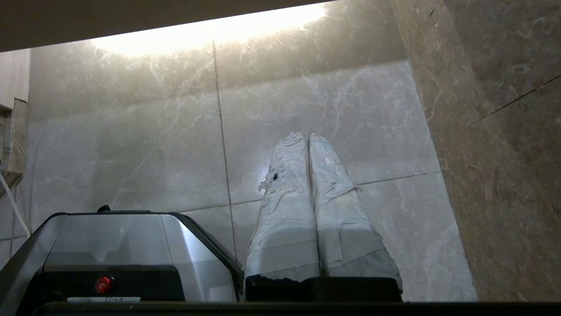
Is it the case that the point at (381, 75) lies farther from the camera than the dark stone wall at (503, 131)?
Yes.
Is it the case that the point at (417, 151) lies farther from the camera than the point at (150, 247)?
Yes.
Is it the case that the point at (123, 220) lies farther from the camera than the point at (344, 101)?
No.
How far does the point at (193, 163) lie from the point of view of this shot? Roughly is fine.
77 cm.
Depth reading at the point at (400, 109)? Roughly is fine.
79 cm.
